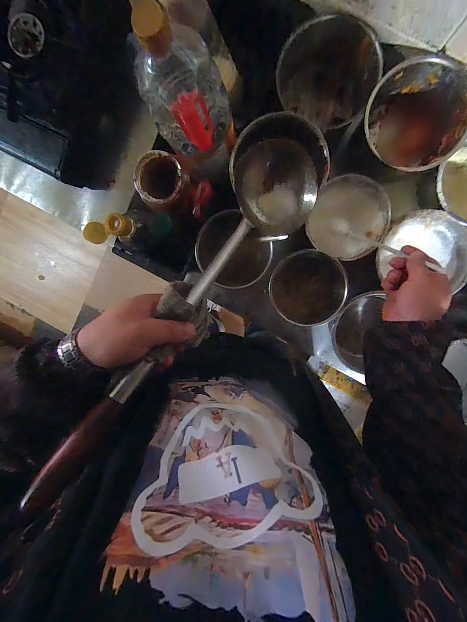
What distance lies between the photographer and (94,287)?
4.667ft

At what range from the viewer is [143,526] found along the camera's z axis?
0.606 ft

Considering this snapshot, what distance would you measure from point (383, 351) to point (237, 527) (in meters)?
0.274

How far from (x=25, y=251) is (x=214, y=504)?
1699 mm

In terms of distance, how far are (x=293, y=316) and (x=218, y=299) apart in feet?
0.546

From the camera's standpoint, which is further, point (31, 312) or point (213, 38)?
point (31, 312)

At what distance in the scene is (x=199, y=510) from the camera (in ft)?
0.659

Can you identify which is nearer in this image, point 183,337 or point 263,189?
point 183,337

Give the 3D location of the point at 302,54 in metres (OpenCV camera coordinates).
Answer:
(0.121, -0.452, 0.467)

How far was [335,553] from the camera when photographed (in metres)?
0.178

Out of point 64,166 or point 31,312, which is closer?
point 64,166

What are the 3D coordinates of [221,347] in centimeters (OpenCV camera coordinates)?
(-1.8, 5.4, 39.1)

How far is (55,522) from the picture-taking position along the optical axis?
0.194 meters

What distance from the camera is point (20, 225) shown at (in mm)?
1385

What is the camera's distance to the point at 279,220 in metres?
0.435

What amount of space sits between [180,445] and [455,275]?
0.530 m

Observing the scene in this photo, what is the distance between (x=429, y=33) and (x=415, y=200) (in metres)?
0.229

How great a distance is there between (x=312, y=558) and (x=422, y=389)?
23.8 cm

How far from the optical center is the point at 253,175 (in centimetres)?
40.2

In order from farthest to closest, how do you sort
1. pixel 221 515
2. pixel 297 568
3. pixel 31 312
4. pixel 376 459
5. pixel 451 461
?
pixel 31 312 → pixel 376 459 → pixel 451 461 → pixel 221 515 → pixel 297 568

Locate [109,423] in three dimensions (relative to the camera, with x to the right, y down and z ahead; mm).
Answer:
(-117, 106, 251)

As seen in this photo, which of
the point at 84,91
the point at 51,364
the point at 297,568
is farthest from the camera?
the point at 84,91

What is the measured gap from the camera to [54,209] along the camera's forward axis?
600 mm
